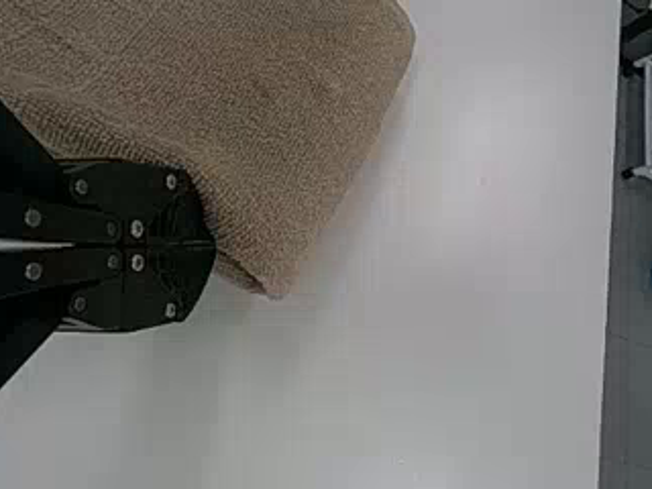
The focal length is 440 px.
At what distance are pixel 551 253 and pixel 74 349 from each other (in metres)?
0.30

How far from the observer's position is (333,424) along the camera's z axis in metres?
0.23

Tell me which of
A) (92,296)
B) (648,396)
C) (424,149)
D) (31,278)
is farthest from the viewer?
(648,396)

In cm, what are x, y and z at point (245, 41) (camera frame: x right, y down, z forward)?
(-4.0, -10.3, 22.7)

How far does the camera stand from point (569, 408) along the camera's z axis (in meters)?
0.29

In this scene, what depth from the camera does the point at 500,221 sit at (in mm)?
302

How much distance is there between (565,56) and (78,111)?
376 millimetres

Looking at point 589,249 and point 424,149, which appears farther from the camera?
point 589,249

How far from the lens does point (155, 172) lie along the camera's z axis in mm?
170

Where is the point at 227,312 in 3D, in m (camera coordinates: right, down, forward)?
(-0.048, 0.034, 0.224)

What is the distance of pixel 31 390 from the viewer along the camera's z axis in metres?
0.19

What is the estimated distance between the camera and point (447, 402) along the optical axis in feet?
0.85

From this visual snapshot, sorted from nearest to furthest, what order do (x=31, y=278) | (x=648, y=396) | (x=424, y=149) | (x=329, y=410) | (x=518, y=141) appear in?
1. (x=31, y=278)
2. (x=329, y=410)
3. (x=424, y=149)
4. (x=518, y=141)
5. (x=648, y=396)

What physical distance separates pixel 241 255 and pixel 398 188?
12.2 cm

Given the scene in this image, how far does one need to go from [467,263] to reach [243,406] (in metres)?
0.16

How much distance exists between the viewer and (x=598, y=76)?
14.93 inches

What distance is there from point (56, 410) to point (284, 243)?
0.381ft

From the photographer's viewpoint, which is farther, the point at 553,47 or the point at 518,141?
the point at 553,47

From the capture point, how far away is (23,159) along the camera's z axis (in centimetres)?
12.9

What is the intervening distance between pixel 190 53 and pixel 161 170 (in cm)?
7.7

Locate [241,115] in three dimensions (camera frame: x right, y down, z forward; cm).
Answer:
(-4.0, -6.2, 21.6)

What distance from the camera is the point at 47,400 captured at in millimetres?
191

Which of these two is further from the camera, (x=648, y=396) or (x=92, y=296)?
(x=648, y=396)
